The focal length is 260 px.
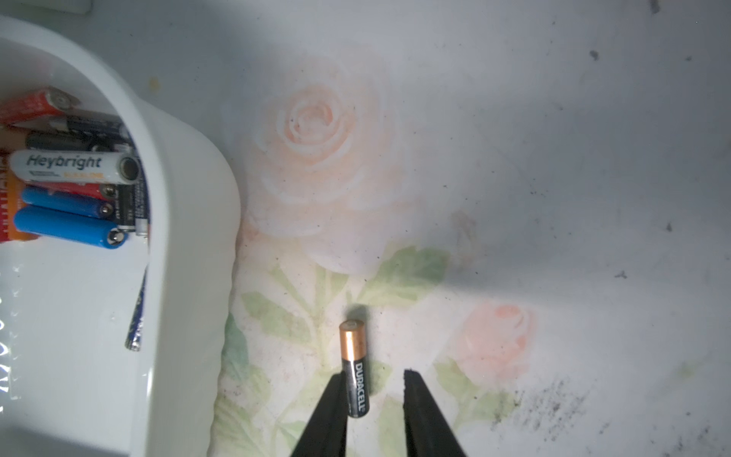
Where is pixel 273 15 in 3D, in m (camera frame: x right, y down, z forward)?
(-0.048, -0.104, 0.131)

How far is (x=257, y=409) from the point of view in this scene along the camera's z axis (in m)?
0.16

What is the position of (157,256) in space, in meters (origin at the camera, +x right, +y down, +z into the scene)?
(-0.064, 0.006, 0.079)

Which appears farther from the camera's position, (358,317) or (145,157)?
(358,317)

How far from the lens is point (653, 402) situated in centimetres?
14.5

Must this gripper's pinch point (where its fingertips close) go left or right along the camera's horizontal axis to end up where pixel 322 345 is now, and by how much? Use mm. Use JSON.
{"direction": "left", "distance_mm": 27}

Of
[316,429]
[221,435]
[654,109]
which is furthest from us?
[221,435]

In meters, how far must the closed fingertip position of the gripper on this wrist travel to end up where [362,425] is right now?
0.08

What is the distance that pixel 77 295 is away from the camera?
15.3 centimetres

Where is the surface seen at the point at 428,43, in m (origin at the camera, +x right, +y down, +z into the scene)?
(0.031, -0.089, 0.129)

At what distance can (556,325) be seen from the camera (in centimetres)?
14.2

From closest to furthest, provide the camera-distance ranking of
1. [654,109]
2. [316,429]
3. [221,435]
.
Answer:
[316,429]
[654,109]
[221,435]

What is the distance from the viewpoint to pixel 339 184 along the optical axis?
139 mm

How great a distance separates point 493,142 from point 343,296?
0.364 ft

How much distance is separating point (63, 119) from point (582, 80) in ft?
0.86

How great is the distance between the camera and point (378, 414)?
15.4 cm

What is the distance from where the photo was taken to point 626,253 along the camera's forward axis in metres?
0.14

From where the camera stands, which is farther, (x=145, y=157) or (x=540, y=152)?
(x=540, y=152)

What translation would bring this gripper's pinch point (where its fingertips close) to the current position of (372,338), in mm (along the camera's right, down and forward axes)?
(3, 5, 53)

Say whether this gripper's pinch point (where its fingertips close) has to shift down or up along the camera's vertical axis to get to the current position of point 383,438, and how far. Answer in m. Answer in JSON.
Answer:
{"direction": "down", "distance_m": 0.065}

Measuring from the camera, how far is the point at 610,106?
0.13 meters

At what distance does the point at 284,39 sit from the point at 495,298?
0.17m

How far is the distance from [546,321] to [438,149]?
10.7 cm

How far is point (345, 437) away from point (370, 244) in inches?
3.20

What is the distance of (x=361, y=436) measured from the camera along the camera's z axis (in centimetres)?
15.6
